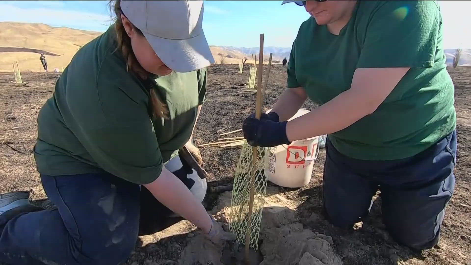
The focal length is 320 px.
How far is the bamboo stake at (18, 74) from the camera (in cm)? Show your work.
Edges: (14, 62), (20, 83)
Real size ≈ 36.6 cm
Size in pixels = √((20 − 14)² + (83 − 62)²) = 22 px
Distance from the camera = focal length × real size / size in pixels = 320 × 36.6 / 22 = 532.4 cm
